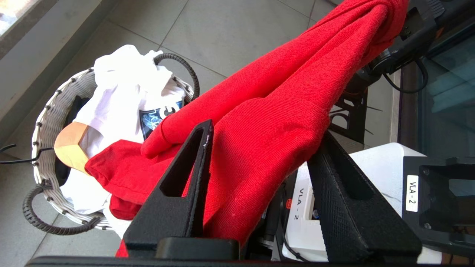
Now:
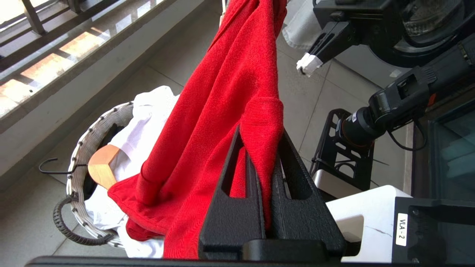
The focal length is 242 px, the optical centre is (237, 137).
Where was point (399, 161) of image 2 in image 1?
[387, 102]
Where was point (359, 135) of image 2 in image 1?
[354, 83]
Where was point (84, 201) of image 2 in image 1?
[60, 187]
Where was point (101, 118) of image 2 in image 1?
[58, 91]
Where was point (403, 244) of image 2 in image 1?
[415, 209]
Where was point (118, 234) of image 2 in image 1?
[105, 216]
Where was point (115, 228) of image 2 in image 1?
[100, 210]
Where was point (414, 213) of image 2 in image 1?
[425, 174]
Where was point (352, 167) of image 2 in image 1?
[345, 117]
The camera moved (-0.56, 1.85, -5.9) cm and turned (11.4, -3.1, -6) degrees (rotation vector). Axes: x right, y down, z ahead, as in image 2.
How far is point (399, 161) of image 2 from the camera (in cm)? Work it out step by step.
In image 1: (387, 102)
Lens distortion: small
Without the rotation = (387, 102) rotated by (-11.4, 3.1, 6) degrees = (406, 167)
Parallax in x = 406 - 399 = 7 px, too small to triangulate
Depth by eye ~ 143.5 cm
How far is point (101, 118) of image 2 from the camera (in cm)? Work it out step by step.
In image 1: (58, 91)
Lens distortion: small
Without the rotation = (58, 91) rotated by (-11.4, 3.1, 6) degrees = (84, 124)
Parallax in x = 84 - 101 = -17 px
Pixels from centre = 84 - 237 = -153 px
Depth = (focal length * move right - pixels from centre * move ahead) / parallax = (242 * (-0.56) - (-153) * (-5.9)) / (-17) = (-135.52 - 902.7) / (-17) = -1038.22 / (-17) = 61.1 cm
